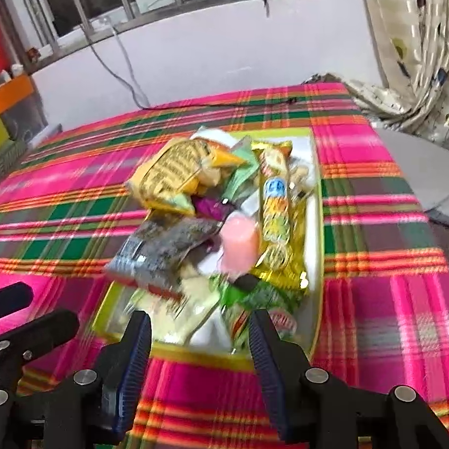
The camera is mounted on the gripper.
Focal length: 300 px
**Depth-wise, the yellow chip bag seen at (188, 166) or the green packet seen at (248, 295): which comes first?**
the green packet

